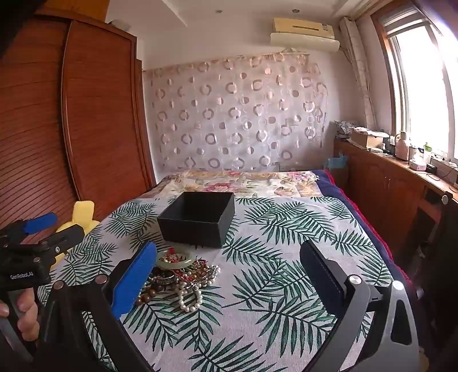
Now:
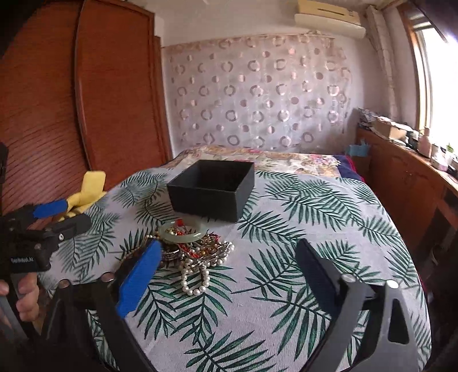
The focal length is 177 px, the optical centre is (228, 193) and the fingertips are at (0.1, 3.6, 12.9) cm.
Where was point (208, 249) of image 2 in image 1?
[199, 273]
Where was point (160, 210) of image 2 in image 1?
[152, 240]
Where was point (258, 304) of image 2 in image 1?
[245, 314]
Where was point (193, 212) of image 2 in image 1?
[182, 241]
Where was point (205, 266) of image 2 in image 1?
[197, 287]
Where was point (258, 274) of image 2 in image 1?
[242, 290]
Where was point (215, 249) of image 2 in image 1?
[204, 272]
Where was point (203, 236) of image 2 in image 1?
[193, 262]
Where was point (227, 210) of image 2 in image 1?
[212, 238]
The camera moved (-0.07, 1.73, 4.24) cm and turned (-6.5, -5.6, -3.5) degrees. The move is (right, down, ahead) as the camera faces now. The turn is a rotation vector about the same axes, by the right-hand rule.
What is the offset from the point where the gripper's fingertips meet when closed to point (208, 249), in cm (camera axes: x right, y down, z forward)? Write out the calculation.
Match in image 1: (199, 273)
Lens distortion: small
With the camera's turn undone = (199, 273) rotated by (6.5, 5.6, 3.5) degrees = (213, 248)
Parallax in x = 213 − 208 = 5 px, too small to triangulate
Depth by eye ≈ 22.3 cm
Right of the camera ≈ -2.6 cm
Down from the camera ≈ 7.5 cm
Offset = (right, down, depth) − fingertips = (-2.6, 7.5, 22.3) − (0.1, 3.6, 12.9) = (-2.7, 3.9, 9.4) cm
Would closing now pinch that exact spot? no
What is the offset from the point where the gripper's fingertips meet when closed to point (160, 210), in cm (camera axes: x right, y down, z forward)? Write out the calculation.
Match in image 1: (152, 240)
Lens distortion: too large to triangulate
Depth by eye ≈ 33.1 cm
Right of the camera ≈ -13.4 cm
Down from the camera ≈ 3.4 cm
Offset = (right, down, depth) − fingertips = (-13.4, 3.4, 33.1) − (0.1, 3.6, 12.9) = (-13.5, -0.2, 20.2) cm
Would closing now pinch that exact spot? no
